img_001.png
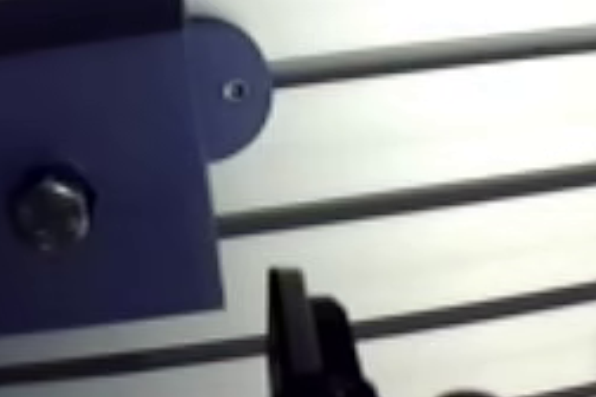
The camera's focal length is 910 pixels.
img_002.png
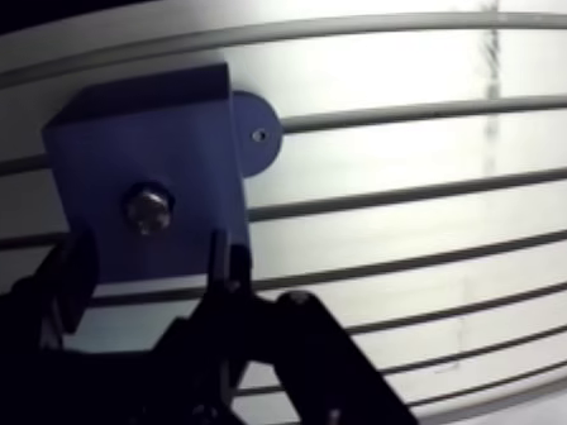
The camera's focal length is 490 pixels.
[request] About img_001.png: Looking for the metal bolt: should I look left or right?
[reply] left
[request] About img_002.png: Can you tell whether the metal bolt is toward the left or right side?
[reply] left
